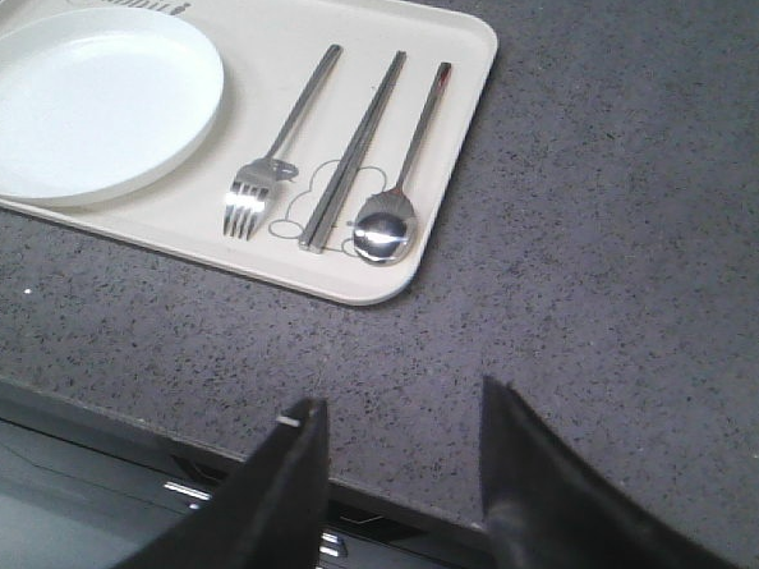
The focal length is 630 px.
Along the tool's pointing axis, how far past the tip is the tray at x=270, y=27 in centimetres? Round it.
42 cm.
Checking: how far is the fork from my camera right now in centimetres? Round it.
39 cm.
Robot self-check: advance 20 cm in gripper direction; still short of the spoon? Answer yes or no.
Yes.
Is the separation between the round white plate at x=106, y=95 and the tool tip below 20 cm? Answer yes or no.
No.
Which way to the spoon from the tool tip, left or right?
Left.
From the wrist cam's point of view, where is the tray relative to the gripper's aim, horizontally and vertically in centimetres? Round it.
10 cm to the left; 7 cm up.
